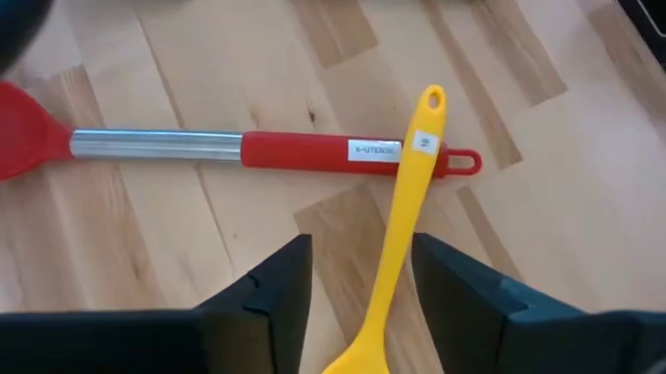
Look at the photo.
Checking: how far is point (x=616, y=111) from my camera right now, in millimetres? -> 193
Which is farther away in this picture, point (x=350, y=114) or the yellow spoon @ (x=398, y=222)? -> point (x=350, y=114)
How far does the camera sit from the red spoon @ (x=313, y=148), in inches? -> 7.2
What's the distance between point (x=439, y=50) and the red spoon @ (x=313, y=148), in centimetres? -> 10.0
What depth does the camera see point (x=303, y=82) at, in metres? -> 0.207
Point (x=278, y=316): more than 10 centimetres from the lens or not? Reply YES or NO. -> NO.
